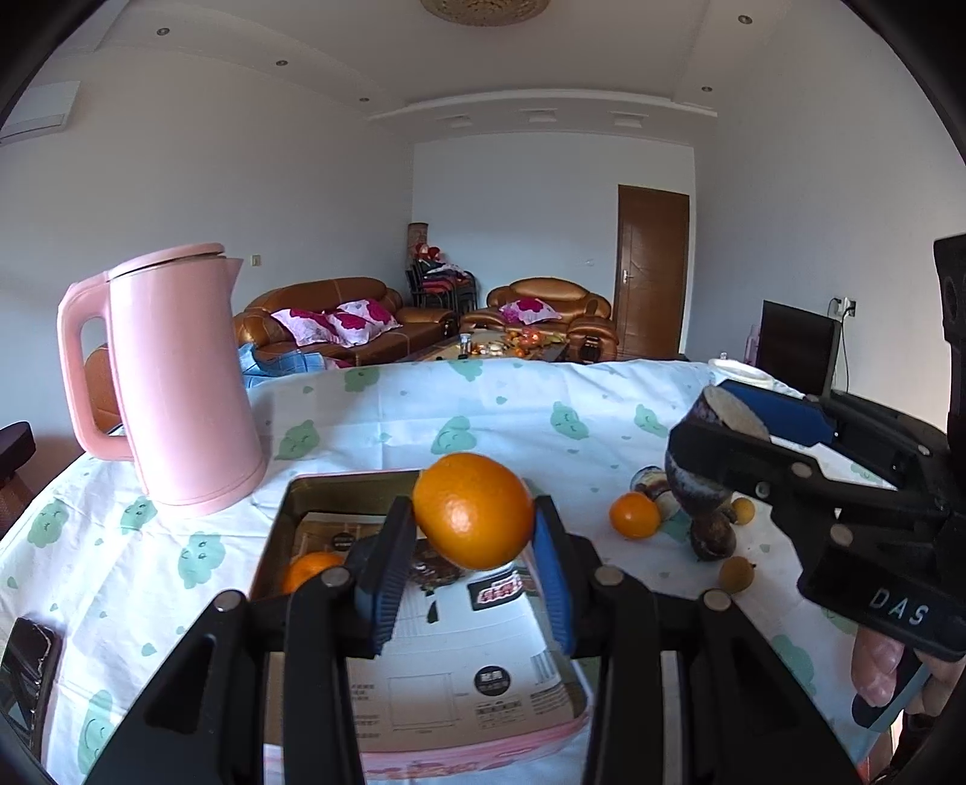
Which appears later when sweeping across the photo from right to left, the orange at (473,511) or the wooden door at (652,272)?
The orange

Suppose a depth sensor's output is colored so far things are bright and near things are dark. Which of the orange at (473,511) or the wooden door at (652,272) shows up brighter?
The wooden door

Suppose the photo fades out column by column, beginning on the left. Is the wooden door at (652,272) gone before the middle of the picture?
No

